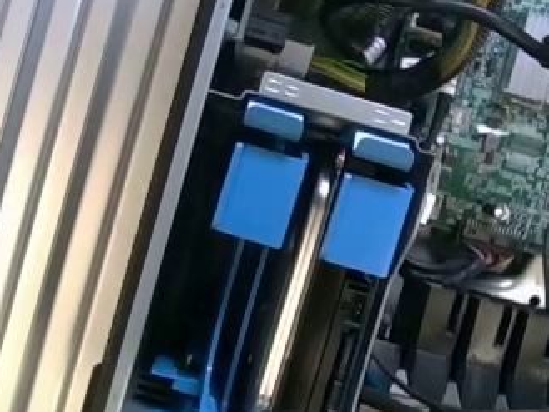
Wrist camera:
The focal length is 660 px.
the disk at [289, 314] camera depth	7.7 inches
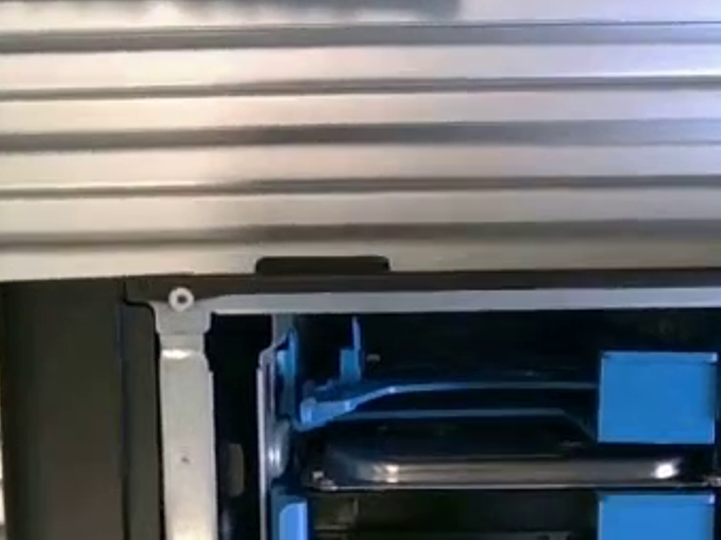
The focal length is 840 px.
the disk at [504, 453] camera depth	7.8 inches
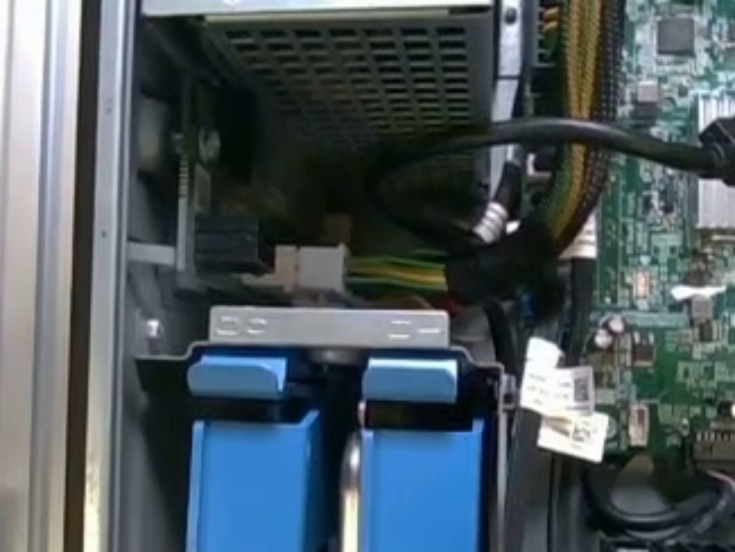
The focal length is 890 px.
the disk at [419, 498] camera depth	6.1 inches
